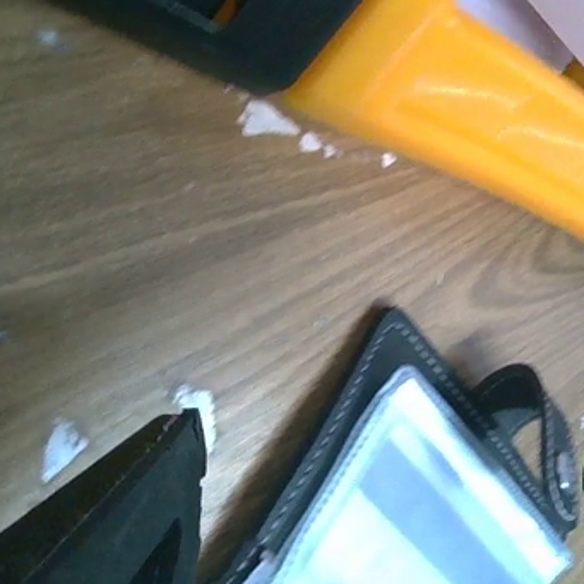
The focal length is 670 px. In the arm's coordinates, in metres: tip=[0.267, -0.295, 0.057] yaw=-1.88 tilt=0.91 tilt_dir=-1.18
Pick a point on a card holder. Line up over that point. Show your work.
Card holder: at (511, 398)
Where the gripper would land: (221, 409)
Offset right in the picture: about 0.085 m
Offset up in the picture: about -0.009 m
Picture right, in the arm's axes = (cos(yaw), sin(yaw)) = (cos(-1.88), sin(-1.88)) = (-0.304, -0.953)
Picture up, in the arm's axes = (-sin(yaw), cos(yaw)) = (0.953, -0.304)
Move = offset right * picture right + offset up * picture up = 0.085 * (-0.304, -0.953) + (-0.009) * (0.953, -0.304) = (-0.034, -0.078) m
Target = tip + move = (0.267, -0.295) + (-0.034, -0.078) = (0.233, -0.373) m
Length of the move = sqrt((-0.034)^2 + (-0.078)^2) = 0.085 m
Lined up before moving (within 0.02 m)? 0.085 >= 0.02, so no
